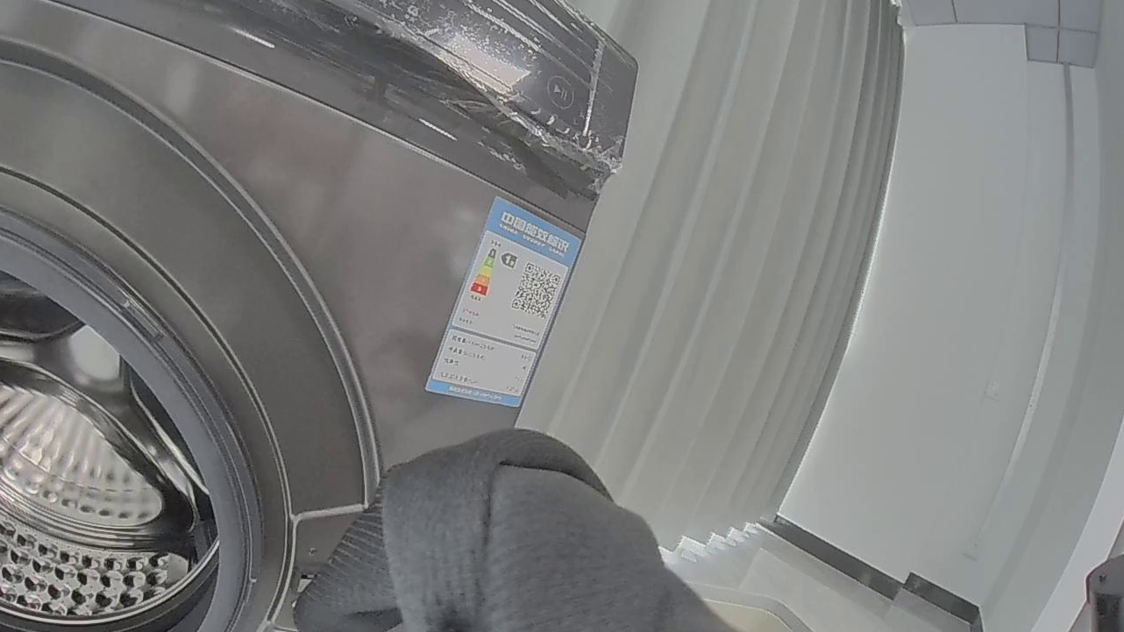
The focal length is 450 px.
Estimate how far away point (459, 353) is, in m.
0.245
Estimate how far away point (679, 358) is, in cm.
109.9
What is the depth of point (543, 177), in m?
0.245
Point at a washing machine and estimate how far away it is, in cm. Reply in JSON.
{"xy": [142, 183], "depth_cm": 15.5}
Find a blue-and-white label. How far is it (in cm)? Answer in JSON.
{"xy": [522, 262], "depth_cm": 25.1}
